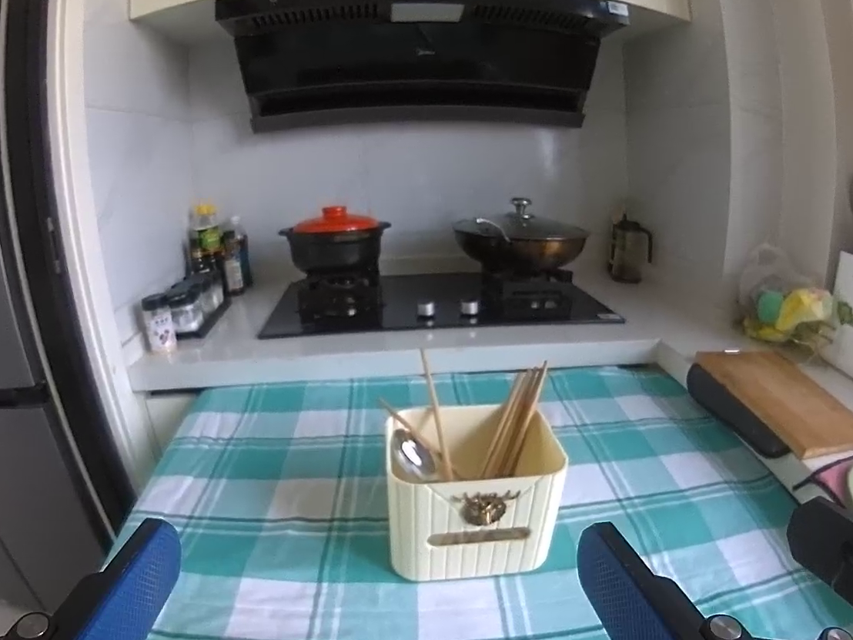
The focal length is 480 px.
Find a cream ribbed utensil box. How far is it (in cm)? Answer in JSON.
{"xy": [472, 527], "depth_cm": 40.6}
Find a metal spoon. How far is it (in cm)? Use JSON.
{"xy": [408, 450], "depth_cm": 47.8}
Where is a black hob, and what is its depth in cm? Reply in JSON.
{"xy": [318, 304], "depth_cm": 101.3}
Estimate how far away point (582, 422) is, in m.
0.679
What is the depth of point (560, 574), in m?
0.430
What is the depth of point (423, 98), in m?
1.036
